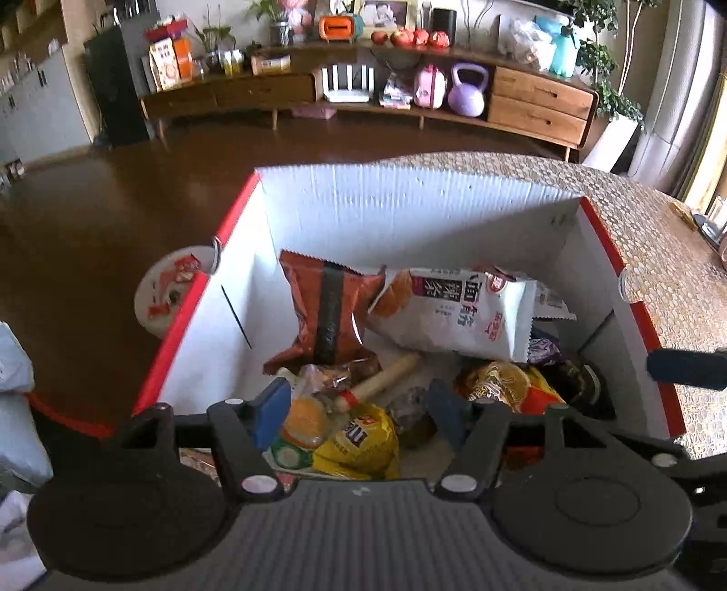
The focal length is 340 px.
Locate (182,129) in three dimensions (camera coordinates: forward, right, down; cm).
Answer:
(179.3, -115.7, -113.2)

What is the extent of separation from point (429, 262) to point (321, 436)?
0.602 ft

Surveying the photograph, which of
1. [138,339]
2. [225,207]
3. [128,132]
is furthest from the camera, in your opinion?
[128,132]

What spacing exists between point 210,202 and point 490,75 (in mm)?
1350

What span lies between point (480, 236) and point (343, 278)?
5.17 inches

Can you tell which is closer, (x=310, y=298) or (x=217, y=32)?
(x=310, y=298)

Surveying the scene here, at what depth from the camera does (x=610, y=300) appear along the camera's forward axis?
0.626ft

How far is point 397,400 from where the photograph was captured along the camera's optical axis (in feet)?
0.696

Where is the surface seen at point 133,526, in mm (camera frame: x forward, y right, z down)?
(40, -40, 39)

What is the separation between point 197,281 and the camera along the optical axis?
0.571 ft

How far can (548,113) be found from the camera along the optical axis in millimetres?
1214

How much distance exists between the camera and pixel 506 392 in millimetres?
170

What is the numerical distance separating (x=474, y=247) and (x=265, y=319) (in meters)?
0.191

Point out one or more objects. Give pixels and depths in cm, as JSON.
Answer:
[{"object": "tan sausage stick", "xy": [386, 378], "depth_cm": 23.3}, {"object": "yellow packet", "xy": [364, 446], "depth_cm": 18.1}, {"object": "white packet", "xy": [455, 314], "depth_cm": 22.1}, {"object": "red-edged white cardboard box", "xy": [409, 214], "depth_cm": 27.0}, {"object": "white stool", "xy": [168, 291], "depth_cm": 70.4}, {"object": "brown bag", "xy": [330, 314], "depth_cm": 21.7}]

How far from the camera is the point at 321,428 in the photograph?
19.6 cm

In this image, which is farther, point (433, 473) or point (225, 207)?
point (225, 207)

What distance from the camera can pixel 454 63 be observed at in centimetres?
123.6

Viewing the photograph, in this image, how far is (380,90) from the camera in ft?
4.815
